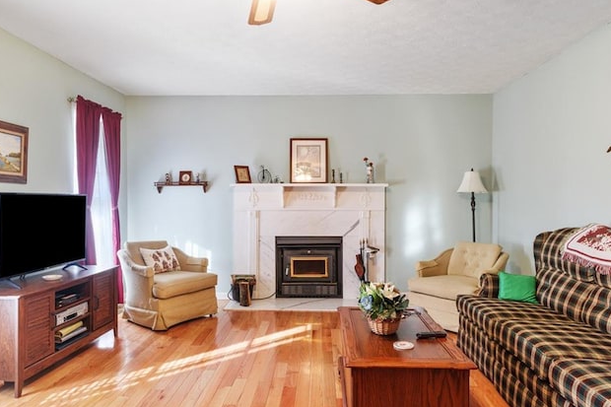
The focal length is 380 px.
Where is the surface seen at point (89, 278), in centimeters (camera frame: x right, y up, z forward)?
(-188, -65, 332)

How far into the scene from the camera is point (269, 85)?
4611 millimetres

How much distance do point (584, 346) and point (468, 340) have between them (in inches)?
41.6

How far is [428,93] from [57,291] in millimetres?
4593

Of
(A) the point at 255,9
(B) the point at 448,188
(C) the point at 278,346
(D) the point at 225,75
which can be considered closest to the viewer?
(A) the point at 255,9

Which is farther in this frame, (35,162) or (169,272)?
(169,272)

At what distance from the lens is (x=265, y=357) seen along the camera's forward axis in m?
3.19

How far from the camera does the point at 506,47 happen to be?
11.3 feet

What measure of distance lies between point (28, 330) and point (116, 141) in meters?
2.66

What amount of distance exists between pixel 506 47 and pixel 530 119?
1024 mm

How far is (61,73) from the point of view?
383cm

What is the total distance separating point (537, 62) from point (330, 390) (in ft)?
12.0

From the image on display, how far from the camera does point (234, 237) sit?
200 inches

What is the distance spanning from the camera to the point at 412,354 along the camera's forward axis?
2.11 m

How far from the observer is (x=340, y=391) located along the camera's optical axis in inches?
102

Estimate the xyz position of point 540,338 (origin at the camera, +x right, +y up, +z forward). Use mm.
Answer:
(1359, -780, 2196)

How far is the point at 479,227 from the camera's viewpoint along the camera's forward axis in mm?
5047

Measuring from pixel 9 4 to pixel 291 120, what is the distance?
3077 mm

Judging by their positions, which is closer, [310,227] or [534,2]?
[534,2]

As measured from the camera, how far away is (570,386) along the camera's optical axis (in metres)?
1.81

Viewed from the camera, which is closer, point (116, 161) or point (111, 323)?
point (111, 323)

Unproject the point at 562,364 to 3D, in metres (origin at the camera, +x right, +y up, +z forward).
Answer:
(1.30, -0.81, 1.93)

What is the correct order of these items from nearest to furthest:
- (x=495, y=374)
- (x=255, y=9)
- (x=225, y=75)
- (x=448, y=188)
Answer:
(x=255, y=9) < (x=495, y=374) < (x=225, y=75) < (x=448, y=188)
